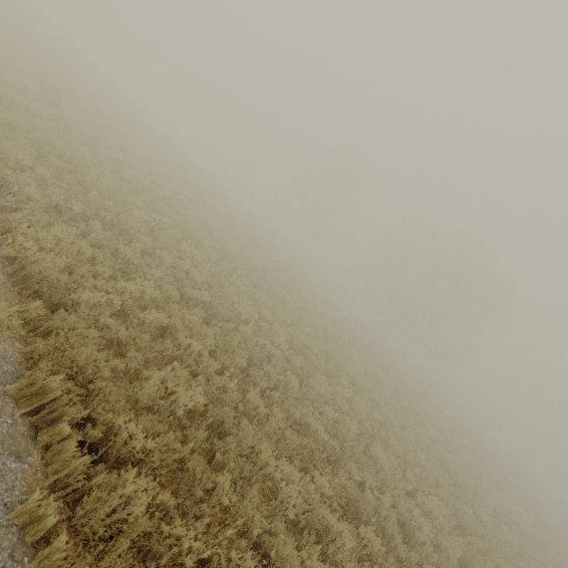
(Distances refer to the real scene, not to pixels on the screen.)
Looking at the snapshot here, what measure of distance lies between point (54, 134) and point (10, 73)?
3.90 m

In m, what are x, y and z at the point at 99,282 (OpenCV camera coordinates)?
(-3.76, -0.05, 6.49)

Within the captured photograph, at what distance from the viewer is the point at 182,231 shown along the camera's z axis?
1306cm

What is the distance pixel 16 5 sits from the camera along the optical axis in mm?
25203

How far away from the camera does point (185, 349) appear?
7313mm

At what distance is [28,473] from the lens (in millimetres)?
3290

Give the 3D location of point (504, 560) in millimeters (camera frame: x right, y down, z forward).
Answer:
(7058, 8807, 10606)

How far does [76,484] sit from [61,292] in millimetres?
3193

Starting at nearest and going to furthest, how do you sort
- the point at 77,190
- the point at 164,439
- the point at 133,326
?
the point at 164,439 → the point at 133,326 → the point at 77,190

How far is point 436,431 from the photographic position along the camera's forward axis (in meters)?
18.9

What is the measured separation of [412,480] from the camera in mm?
10359

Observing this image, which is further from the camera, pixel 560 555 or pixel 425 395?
pixel 425 395

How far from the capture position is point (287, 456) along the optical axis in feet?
23.2

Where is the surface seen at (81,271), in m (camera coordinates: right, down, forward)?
(-4.10, -0.27, 6.42)

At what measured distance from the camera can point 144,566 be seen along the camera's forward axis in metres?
3.81

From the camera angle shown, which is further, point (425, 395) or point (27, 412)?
point (425, 395)

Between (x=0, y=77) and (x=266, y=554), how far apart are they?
640 inches

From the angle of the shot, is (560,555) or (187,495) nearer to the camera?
(187,495)

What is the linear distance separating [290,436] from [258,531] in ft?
8.64

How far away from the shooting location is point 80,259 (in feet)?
21.6

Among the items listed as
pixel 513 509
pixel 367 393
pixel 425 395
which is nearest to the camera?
pixel 367 393

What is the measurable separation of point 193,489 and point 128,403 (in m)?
1.78

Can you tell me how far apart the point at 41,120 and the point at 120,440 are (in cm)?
1224
